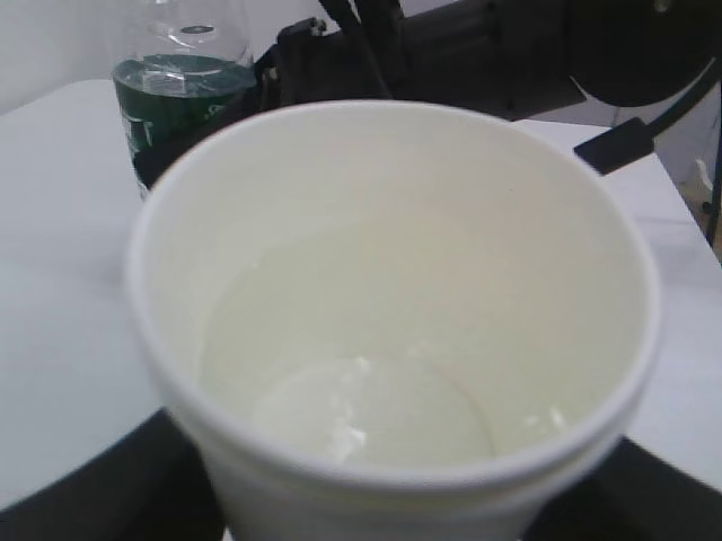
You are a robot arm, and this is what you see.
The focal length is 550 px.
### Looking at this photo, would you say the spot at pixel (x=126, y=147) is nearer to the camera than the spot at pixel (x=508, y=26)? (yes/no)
No

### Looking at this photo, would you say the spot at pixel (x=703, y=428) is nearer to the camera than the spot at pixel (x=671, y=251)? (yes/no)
Yes

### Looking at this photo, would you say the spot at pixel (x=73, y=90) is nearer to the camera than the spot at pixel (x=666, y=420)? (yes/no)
No

